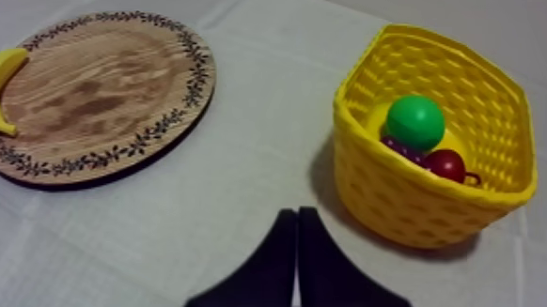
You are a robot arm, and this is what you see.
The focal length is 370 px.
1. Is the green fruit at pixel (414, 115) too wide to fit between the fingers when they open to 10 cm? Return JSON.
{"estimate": false}
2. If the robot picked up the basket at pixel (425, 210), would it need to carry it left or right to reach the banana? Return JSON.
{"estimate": "left"}
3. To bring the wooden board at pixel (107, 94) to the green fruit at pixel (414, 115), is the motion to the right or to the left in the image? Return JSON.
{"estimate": "right"}
